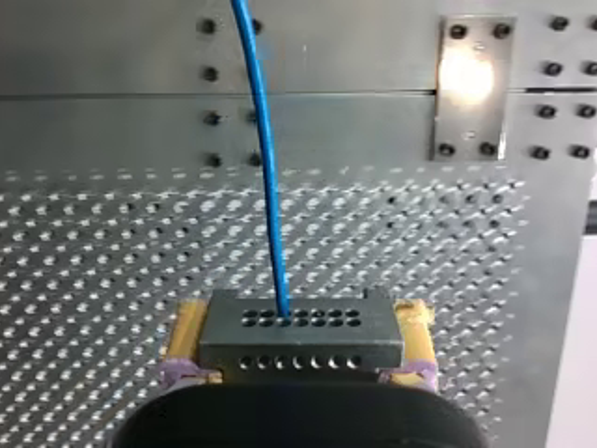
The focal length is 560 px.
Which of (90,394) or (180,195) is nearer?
(180,195)

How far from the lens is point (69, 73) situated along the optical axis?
0.39 meters

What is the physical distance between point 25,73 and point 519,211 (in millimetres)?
373

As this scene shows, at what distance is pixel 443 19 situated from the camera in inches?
15.45

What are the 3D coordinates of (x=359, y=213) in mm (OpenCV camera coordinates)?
(46, -8, 430)

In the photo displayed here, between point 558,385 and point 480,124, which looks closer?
point 480,124

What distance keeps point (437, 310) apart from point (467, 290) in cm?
2.9

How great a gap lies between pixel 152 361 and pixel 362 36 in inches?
11.85

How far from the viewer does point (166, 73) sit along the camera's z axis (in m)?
0.39

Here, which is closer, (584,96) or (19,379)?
(584,96)

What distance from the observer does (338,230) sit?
43.5 cm

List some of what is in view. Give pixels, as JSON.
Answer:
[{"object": "connector", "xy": [299, 323]}, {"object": "blue cable", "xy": [265, 168]}]

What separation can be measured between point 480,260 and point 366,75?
0.17 meters

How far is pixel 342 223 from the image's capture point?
43.2 cm

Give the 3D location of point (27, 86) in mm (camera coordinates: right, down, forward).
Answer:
(-188, -95, 392)

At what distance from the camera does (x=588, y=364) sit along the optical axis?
536mm

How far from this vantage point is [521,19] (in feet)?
1.30

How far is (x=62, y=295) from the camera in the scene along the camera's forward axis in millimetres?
439
